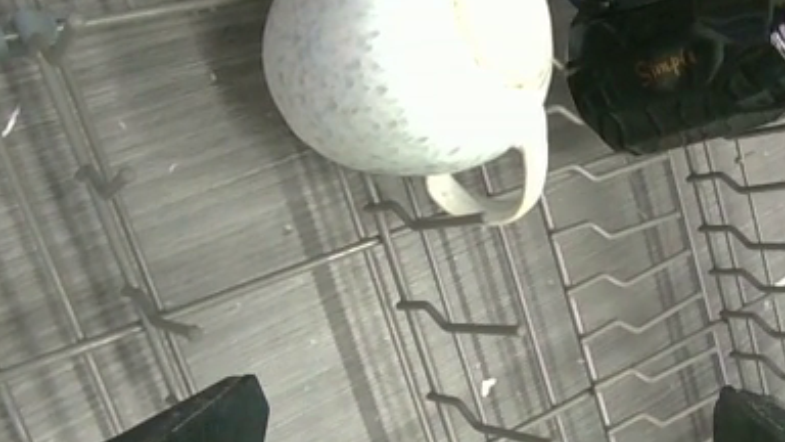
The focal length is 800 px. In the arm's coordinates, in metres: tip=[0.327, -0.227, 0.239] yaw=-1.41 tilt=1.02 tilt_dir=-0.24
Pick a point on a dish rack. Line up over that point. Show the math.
Dish rack: pixel (93, 226)
Going straight down, the gripper lands at: (208, 351)
Offset right in the picture ~ -0.046 m
Offset up in the picture ~ 0.050 m
Picture right, in the arm's axes = (cos(yaw), sin(yaw)) = (cos(-1.41), sin(-1.41)) = (0.160, -0.987)
Picture up, in the arm's axes = (-sin(yaw), cos(yaw)) = (0.987, 0.160)
Move = offset right * picture right + offset up * picture up = -0.046 * (0.160, -0.987) + 0.050 * (0.987, 0.160) = (0.042, 0.053) m
Goal = tip + move = (0.327, -0.227) + (0.042, 0.053) = (0.369, -0.174) m
Distance to move = sqrt(0.042**2 + 0.053**2) = 0.068 m
Lined up to begin with (within 0.02 m)? 0.068 >= 0.02, so no
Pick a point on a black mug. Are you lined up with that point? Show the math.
Black mug: pixel (691, 52)
Going straight down, the gripper lands at: (208, 351)
Offset right in the picture ~ 0.162 m
Offset up in the picture ~ 0.125 m
Picture right, in the arm's axes = (cos(yaw), sin(yaw)) = (cos(-1.41), sin(-1.41)) = (0.160, -0.987)
Picture up, in the arm's axes = (-sin(yaw), cos(yaw)) = (0.987, 0.160)
Move = offset right * picture right + offset up * picture up = 0.162 * (0.160, -0.987) + 0.125 * (0.987, 0.160) = (0.149, -0.140) m
Goal = tip + move = (0.327, -0.227) + (0.149, -0.140) = (0.476, -0.367) m
Distance to move = sqrt(0.149**2 + (-0.140)**2) = 0.204 m
Lined up (within 0.02 m)? 0.204 >= 0.02, so no
